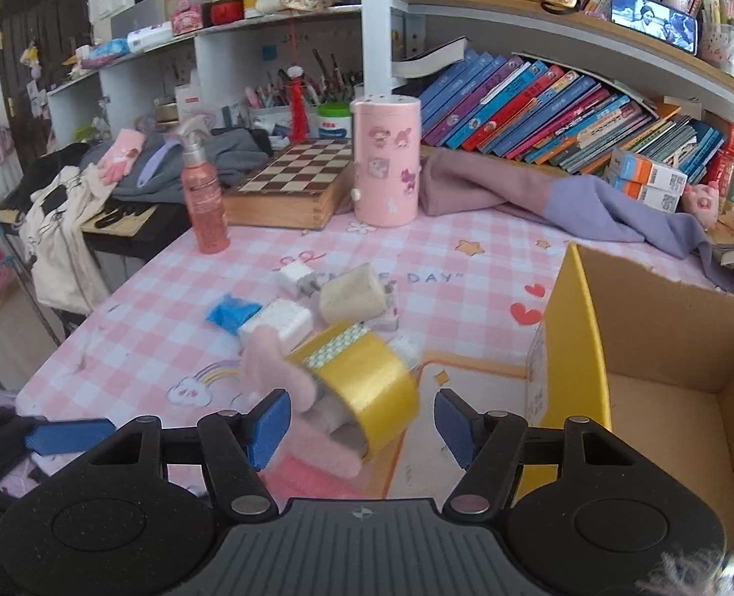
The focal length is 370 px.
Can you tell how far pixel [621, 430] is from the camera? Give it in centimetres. 24.0 cm.
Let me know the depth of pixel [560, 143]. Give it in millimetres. 551 mm.
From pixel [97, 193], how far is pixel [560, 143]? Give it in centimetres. 85.7 cm.
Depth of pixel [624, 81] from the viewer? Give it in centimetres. 50.5 cm.
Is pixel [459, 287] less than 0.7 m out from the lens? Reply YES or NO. YES.
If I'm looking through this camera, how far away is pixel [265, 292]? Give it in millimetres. 378 mm.
